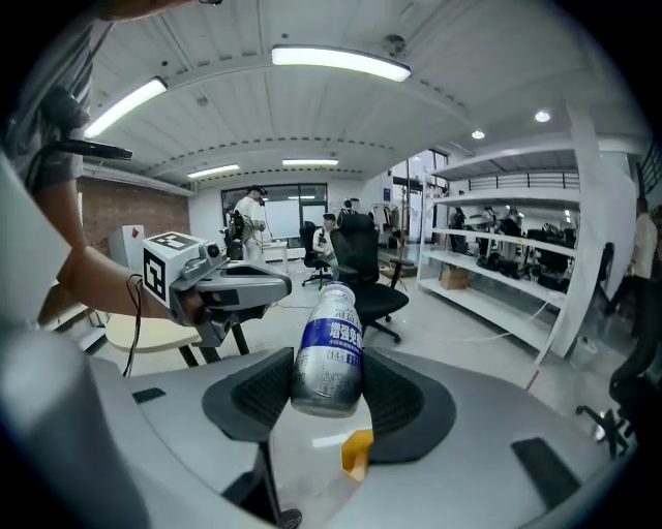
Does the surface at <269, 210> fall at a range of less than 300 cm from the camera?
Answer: no
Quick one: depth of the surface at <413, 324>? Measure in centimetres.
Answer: 158.8 cm
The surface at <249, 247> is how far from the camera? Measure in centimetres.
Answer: 202.7 cm
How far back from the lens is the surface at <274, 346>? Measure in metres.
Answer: 1.388 m
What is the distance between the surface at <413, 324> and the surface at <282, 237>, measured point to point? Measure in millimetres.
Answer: 4736 mm
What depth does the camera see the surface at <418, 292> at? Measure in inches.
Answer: 92.7 in
